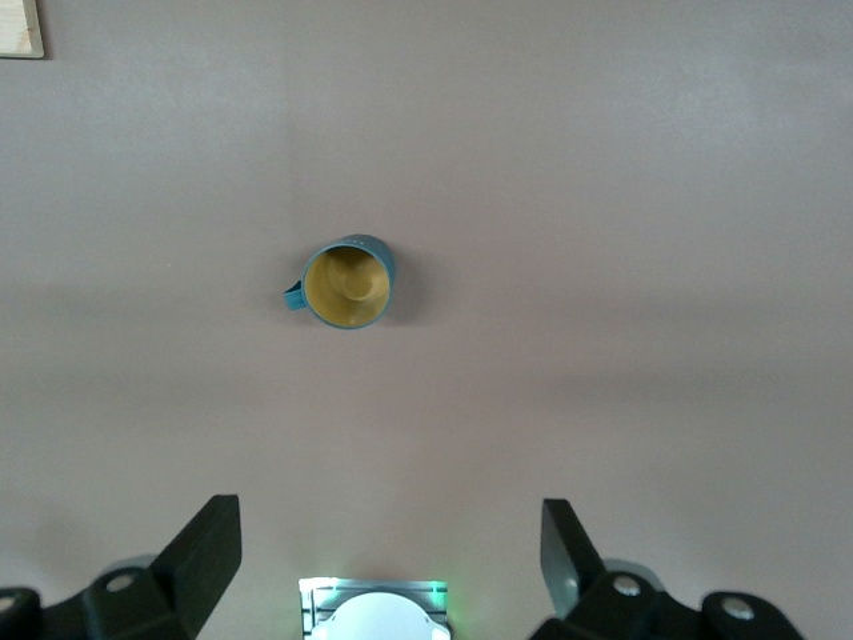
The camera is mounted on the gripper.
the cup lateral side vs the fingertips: left
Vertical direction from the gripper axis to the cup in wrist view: up
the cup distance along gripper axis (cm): 41.1
